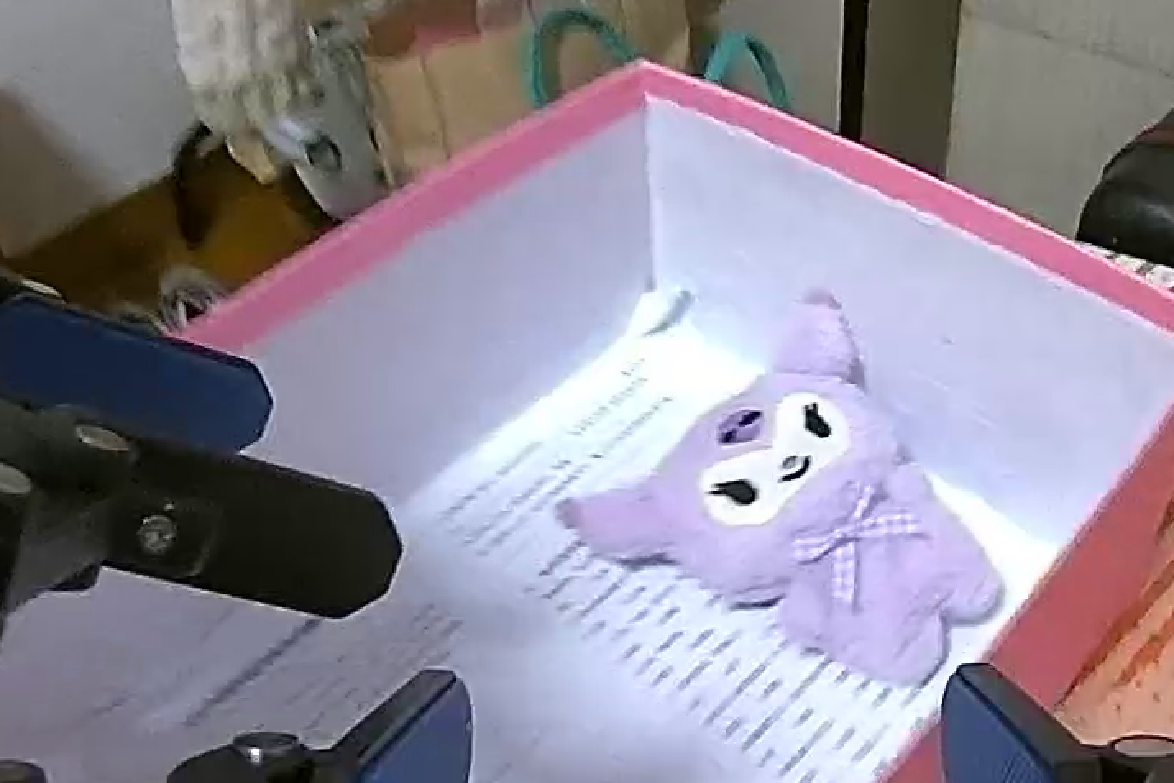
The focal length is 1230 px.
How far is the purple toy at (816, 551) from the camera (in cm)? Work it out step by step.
Physical span ≈ 10.2 cm
Opposite edges: (703, 415), (924, 680)
Apparent span = √((924 - 703)² + (680 - 415)²) = 345 px
Depth = focal length · physical span / apparent span = 1230 · 10.2 / 345 = 36.4 cm
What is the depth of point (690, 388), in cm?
42.8
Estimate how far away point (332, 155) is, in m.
1.294
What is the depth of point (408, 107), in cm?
110.8
